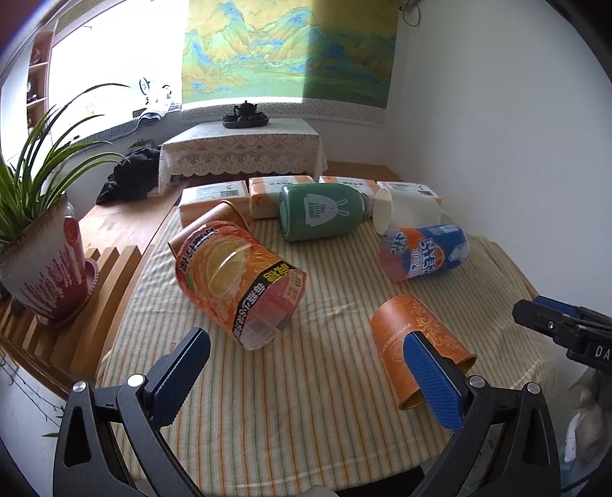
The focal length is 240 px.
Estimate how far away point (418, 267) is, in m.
0.25
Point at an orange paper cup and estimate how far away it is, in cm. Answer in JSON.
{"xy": [402, 314], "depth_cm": 17.8}
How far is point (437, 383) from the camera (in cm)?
7.2
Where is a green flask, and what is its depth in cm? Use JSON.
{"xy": [313, 211], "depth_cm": 28.4}
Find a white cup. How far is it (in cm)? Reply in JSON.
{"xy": [396, 207], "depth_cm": 31.3}
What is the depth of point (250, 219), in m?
0.36
